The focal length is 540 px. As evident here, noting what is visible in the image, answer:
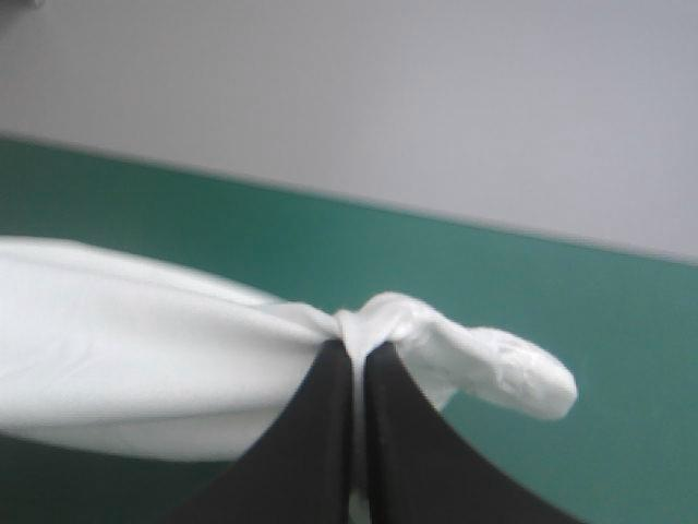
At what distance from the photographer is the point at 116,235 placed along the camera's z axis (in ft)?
1.549

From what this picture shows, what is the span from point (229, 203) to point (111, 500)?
0.815 ft

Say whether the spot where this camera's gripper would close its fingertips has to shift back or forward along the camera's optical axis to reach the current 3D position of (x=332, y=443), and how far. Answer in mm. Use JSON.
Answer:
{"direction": "back", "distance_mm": 43}

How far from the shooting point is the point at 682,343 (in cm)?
42.7

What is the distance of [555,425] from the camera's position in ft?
1.277

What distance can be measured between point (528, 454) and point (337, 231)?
0.228 metres

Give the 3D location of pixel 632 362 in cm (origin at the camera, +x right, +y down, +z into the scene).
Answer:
(21.7, 9.7, 41.6)

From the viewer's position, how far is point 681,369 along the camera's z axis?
0.415 m

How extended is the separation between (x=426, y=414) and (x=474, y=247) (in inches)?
15.52

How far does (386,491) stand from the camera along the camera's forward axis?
0.223 feet

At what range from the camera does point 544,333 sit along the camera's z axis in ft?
1.403

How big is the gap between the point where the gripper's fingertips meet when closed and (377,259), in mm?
338

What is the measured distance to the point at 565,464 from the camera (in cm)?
37.4

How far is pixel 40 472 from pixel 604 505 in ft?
1.240

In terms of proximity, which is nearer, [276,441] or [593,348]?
[276,441]

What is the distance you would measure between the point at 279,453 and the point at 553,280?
1.379ft

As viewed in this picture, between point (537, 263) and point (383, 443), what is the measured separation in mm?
414

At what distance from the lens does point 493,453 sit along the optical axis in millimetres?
377

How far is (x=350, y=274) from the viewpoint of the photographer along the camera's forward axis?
451 millimetres

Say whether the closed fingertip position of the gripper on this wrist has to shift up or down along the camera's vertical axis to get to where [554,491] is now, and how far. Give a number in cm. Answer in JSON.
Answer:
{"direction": "down", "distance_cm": 13.9}

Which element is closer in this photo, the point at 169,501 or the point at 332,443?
the point at 332,443

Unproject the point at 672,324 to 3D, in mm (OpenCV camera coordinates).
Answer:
(260, 71, 436)

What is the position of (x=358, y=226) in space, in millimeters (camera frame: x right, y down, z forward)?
(9, -9, 478)

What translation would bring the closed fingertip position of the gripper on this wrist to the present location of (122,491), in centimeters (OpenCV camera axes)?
(-15.0, 13.6, 23.7)

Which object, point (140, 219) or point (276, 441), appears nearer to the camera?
point (276, 441)
